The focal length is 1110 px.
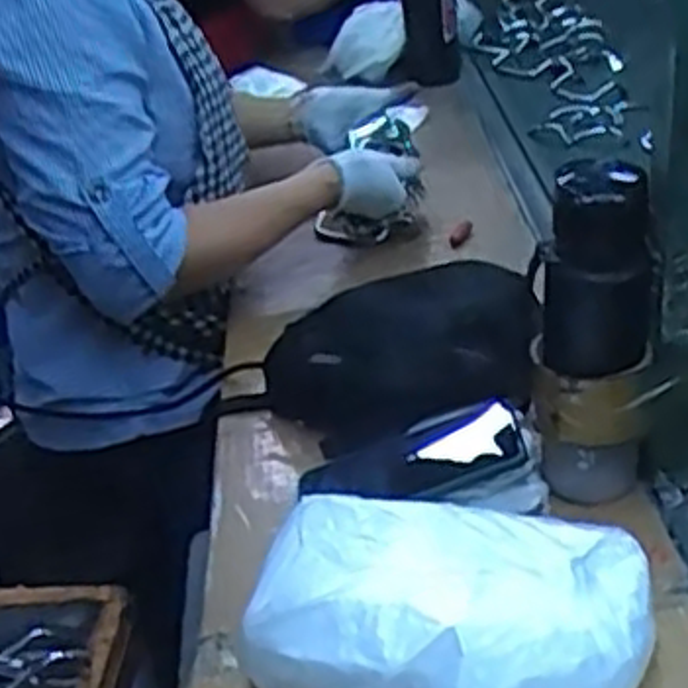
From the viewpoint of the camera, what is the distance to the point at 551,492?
775mm

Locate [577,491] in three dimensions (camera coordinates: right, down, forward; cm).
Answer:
(16.5, 10.4, 76.8)

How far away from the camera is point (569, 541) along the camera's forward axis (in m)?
0.629

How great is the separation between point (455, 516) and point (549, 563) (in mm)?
66

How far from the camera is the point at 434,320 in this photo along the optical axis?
0.872 m

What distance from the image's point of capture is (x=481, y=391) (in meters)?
0.818

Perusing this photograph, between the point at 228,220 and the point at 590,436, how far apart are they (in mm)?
458

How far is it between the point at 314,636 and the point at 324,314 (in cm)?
35.0

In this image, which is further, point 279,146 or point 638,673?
point 279,146

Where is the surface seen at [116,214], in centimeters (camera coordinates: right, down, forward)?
(-18.8, -10.9, 96.3)

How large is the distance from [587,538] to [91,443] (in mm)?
642

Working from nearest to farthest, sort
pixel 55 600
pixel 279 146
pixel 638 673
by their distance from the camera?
pixel 638 673 < pixel 55 600 < pixel 279 146

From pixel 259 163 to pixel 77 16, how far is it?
0.455 meters

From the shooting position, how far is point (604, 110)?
1421mm

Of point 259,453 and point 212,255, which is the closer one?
point 259,453

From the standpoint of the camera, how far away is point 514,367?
0.795 meters

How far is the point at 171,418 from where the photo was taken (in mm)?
1111

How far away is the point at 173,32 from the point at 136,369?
321mm

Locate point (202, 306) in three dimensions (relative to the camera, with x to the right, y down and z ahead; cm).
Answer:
(-13.1, -3.5, 107.6)

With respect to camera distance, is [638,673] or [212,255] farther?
[212,255]

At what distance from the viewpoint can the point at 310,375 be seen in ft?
2.919

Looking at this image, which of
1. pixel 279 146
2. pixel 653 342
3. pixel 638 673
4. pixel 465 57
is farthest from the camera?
pixel 465 57

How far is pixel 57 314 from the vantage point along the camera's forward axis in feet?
3.566
